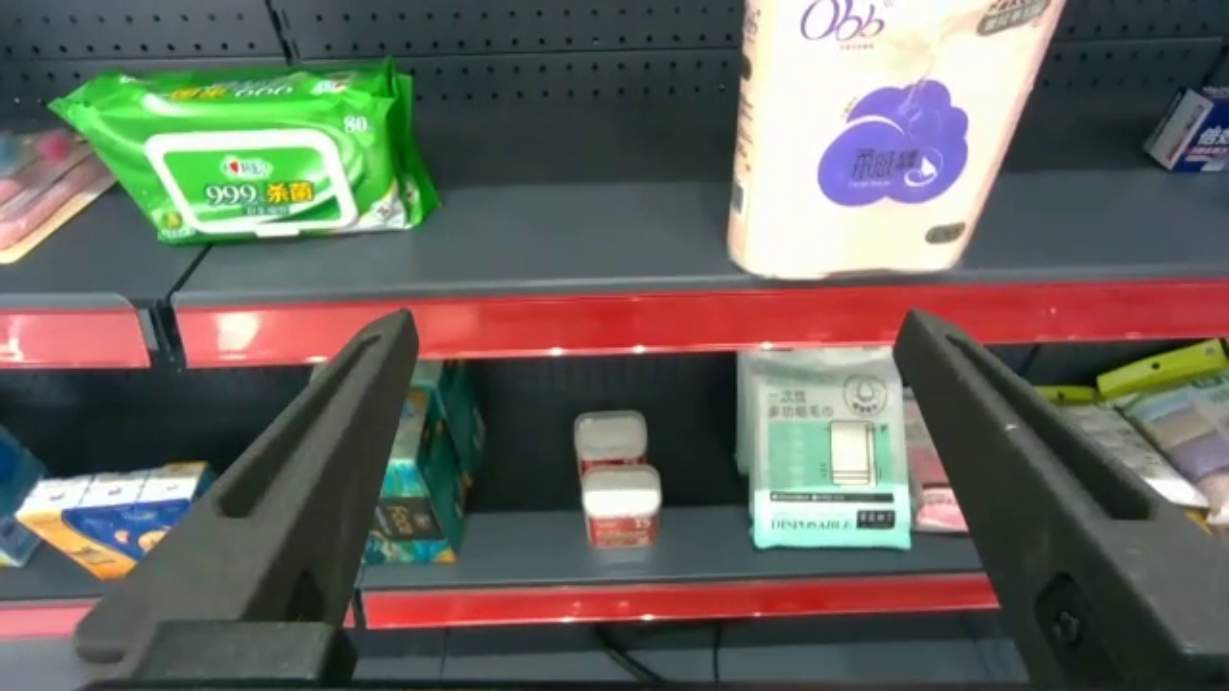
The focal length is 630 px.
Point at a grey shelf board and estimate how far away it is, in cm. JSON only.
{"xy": [523, 548], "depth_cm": 70.0}
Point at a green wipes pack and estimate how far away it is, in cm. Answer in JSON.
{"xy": [250, 154], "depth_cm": 39.4}
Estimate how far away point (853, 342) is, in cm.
42.0
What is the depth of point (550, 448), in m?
0.797
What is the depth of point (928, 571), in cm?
69.4
